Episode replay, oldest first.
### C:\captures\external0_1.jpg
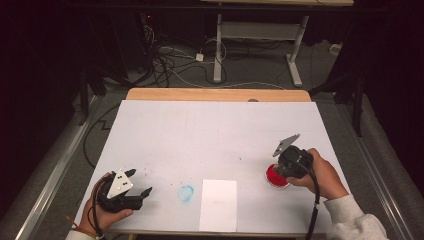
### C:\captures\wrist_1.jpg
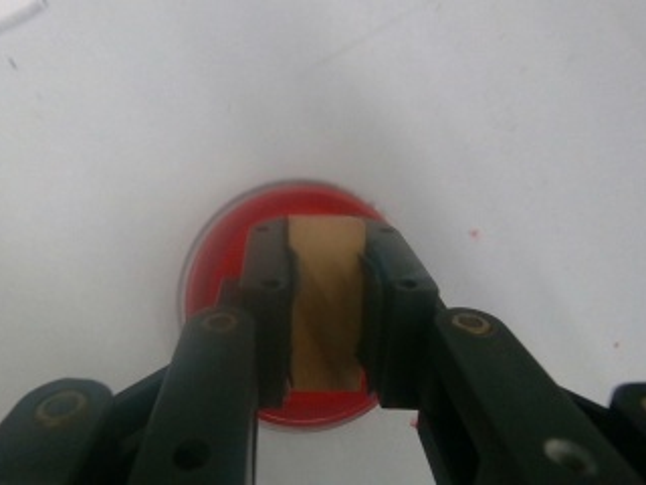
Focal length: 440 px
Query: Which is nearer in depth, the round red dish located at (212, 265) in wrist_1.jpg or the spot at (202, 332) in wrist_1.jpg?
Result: spot at (202, 332) in wrist_1.jpg
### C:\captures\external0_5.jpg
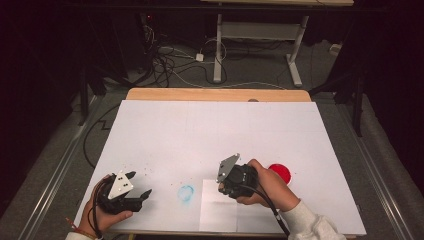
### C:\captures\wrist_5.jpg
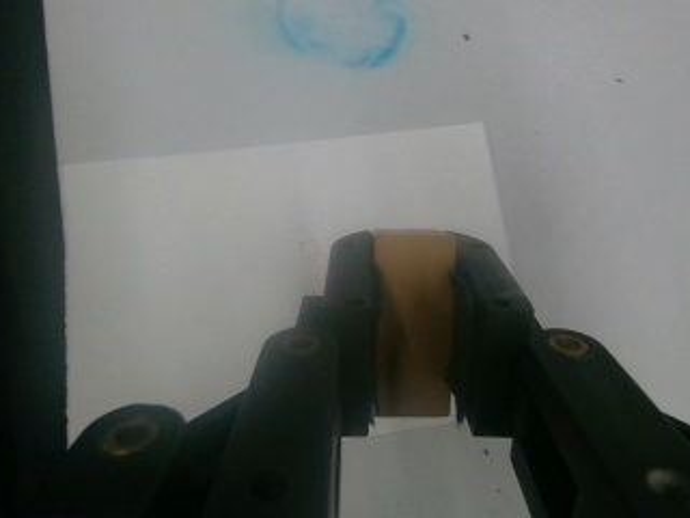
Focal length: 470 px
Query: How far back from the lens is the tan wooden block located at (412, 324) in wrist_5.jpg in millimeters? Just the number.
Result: 95
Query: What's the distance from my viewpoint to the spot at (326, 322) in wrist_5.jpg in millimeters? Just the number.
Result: 80
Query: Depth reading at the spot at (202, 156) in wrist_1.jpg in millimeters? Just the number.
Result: 150
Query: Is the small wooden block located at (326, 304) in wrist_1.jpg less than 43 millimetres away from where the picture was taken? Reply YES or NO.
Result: NO
